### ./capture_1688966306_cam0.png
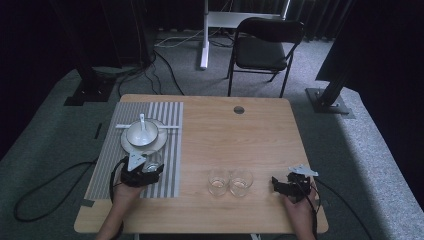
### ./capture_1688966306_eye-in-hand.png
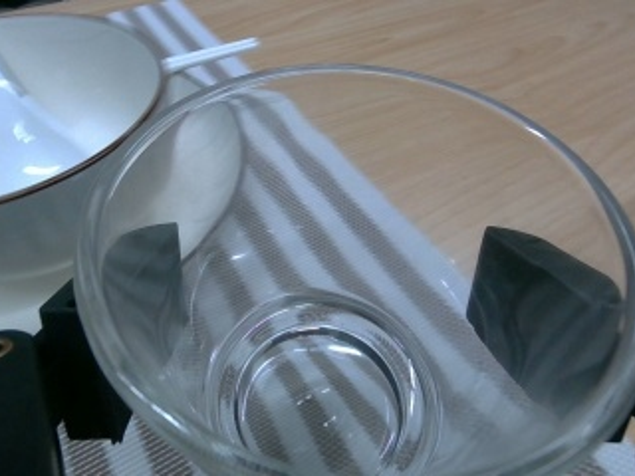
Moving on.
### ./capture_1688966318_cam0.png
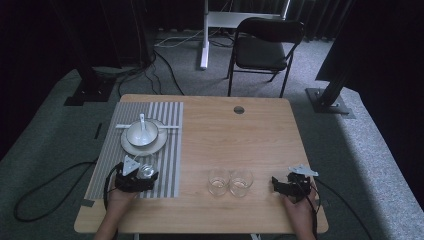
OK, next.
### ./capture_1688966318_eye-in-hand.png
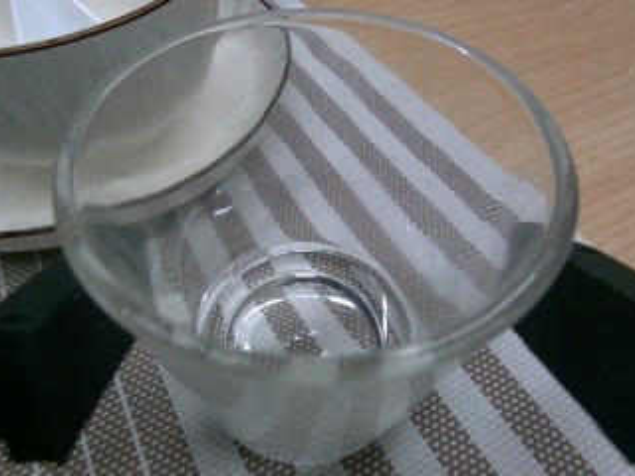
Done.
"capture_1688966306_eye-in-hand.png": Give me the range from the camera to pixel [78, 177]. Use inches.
4.0
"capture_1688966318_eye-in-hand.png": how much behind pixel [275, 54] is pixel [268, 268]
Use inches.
1.3
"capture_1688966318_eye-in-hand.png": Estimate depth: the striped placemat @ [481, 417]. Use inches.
4.9
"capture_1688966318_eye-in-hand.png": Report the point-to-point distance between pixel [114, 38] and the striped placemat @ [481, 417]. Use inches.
5.6
